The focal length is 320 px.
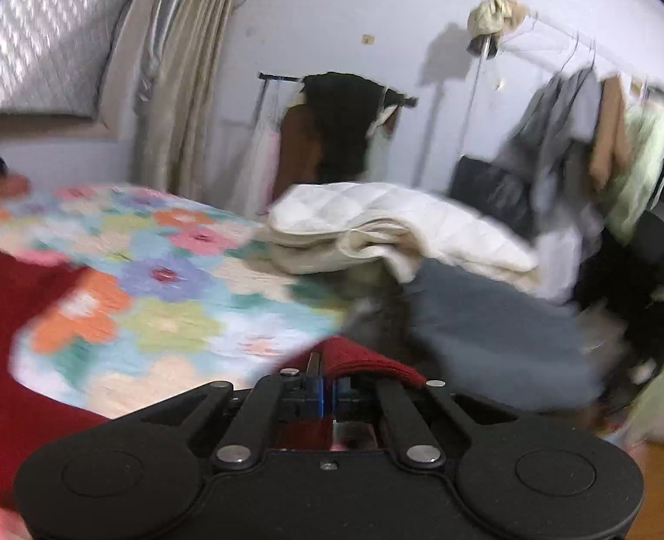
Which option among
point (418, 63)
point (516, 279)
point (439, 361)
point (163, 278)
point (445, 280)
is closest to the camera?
point (439, 361)

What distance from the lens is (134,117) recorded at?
4.280ft

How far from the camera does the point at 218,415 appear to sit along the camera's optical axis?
7.4cm

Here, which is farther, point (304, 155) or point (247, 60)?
point (247, 60)

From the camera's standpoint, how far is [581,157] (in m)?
0.860

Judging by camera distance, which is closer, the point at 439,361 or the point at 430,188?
the point at 439,361

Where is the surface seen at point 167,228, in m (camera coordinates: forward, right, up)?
(0.630, -0.351, 0.092)

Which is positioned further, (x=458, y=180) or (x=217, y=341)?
(x=458, y=180)

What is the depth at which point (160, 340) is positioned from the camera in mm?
312

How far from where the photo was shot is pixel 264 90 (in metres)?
1.180

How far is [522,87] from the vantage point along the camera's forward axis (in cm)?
114.7

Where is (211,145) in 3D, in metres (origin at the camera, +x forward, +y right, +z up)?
(1.551, -0.629, 0.664)

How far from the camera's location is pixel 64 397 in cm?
19.2

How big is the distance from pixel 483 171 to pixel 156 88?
4.578ft

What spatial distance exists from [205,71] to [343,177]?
936mm

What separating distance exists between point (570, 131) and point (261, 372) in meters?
1.225

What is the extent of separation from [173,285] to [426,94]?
1.351 metres

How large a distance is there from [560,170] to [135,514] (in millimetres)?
1363

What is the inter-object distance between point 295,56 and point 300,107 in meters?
0.537

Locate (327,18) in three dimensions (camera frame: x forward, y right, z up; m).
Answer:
(1.255, -0.016, 1.248)

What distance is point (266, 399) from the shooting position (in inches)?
3.08

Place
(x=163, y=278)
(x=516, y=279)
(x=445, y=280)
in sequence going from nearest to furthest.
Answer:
1. (x=445, y=280)
2. (x=163, y=278)
3. (x=516, y=279)

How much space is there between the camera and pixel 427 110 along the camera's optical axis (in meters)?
1.297
